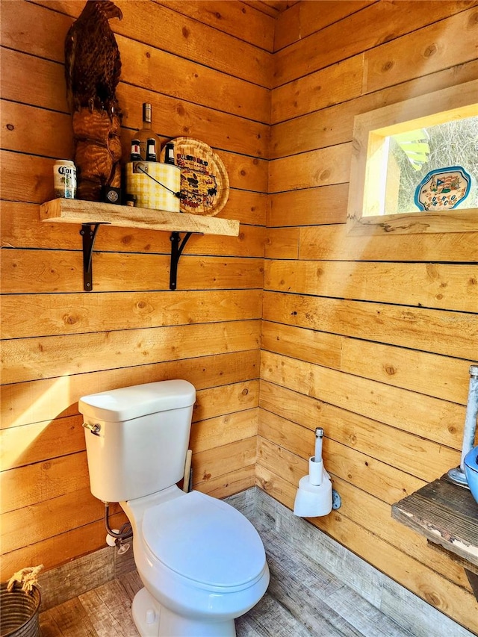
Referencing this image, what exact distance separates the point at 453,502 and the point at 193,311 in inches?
44.1

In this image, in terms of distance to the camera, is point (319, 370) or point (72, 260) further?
point (319, 370)

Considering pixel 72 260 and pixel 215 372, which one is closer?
pixel 72 260

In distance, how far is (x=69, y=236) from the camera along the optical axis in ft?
4.58

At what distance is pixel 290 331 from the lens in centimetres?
184

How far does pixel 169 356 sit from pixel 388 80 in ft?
4.17

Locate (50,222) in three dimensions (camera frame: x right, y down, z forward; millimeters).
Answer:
(-607, -308, 1348)

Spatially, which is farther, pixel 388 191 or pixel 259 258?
pixel 259 258

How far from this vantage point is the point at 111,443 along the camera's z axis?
1377mm

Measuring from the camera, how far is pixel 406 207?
1.43 m

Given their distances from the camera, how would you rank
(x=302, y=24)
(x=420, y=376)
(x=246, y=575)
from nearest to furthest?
1. (x=246, y=575)
2. (x=420, y=376)
3. (x=302, y=24)

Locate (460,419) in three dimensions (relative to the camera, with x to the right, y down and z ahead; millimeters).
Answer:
(673, 307, 1273)

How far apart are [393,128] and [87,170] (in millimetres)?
1008

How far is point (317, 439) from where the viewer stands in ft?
5.41

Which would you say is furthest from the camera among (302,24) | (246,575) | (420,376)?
(302,24)

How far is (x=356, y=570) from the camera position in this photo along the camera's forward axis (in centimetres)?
161

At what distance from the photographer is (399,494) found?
145 centimetres

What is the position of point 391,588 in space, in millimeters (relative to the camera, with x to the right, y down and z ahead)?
(545, 965, 1495)

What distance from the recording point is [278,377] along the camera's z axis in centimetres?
192

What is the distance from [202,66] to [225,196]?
0.50m

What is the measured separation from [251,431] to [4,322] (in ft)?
3.94

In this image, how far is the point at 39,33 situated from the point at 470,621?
2221mm

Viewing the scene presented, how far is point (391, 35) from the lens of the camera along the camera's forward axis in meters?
1.39
